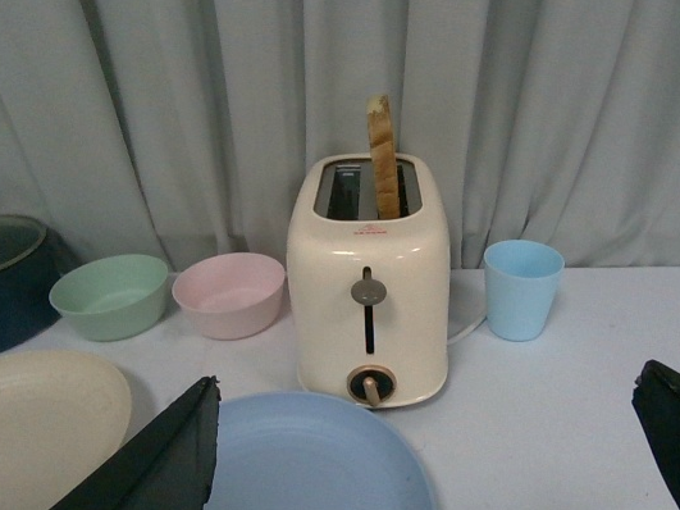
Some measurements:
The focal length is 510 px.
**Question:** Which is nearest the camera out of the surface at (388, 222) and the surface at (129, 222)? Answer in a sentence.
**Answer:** Measured from the camera, the closer of the surface at (388, 222) and the surface at (129, 222) is the surface at (388, 222).

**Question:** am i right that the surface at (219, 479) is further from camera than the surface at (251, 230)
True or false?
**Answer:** false

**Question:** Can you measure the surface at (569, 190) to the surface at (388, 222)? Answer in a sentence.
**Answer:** The estimated distance from the surface at (388, 222) to the surface at (569, 190) is 26.2 cm.

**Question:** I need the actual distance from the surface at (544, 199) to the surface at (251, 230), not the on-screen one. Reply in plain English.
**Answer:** Straight-line distance, the surface at (544, 199) to the surface at (251, 230): 32.7 cm.

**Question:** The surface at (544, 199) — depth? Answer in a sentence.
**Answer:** The range from the camera to the surface at (544, 199) is 54.6 cm.

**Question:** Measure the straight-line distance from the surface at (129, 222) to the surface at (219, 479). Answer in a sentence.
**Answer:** The surface at (129, 222) and the surface at (219, 479) sit about 33.2 cm from each other.

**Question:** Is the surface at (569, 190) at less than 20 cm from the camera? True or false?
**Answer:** false

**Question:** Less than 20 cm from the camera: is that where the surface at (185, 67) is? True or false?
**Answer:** false

